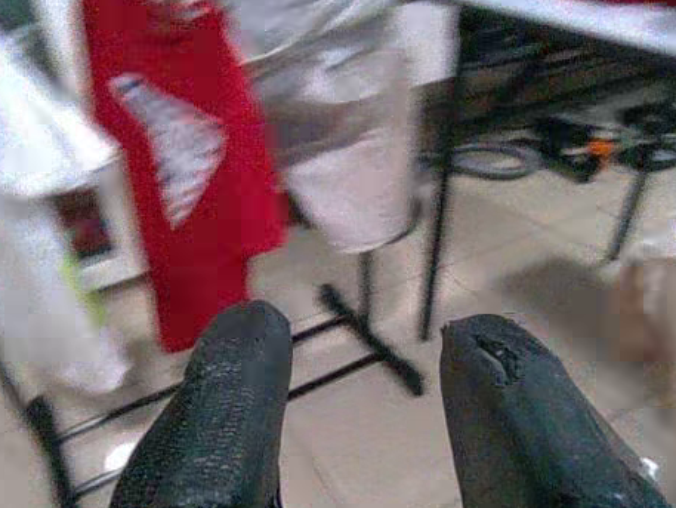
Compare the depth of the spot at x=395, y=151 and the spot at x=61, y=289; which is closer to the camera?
the spot at x=61, y=289

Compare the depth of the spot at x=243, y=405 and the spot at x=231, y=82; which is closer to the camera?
the spot at x=243, y=405

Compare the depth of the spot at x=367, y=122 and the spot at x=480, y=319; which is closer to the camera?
the spot at x=480, y=319

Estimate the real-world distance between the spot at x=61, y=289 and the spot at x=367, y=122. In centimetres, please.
47.0 cm

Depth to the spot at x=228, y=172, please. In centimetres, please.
78.8 cm

